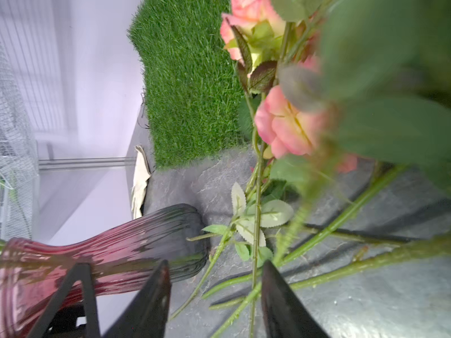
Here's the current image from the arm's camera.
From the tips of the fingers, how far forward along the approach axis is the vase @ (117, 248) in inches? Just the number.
4.3

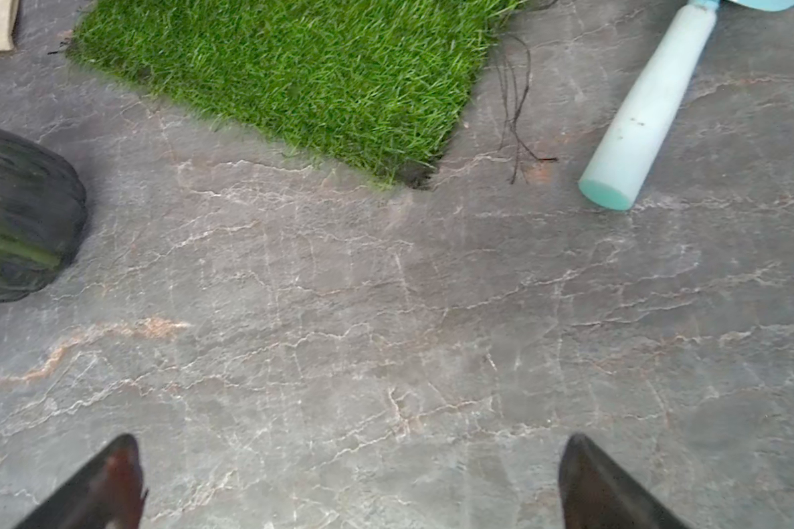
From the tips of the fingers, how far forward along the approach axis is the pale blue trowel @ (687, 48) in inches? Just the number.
6.7

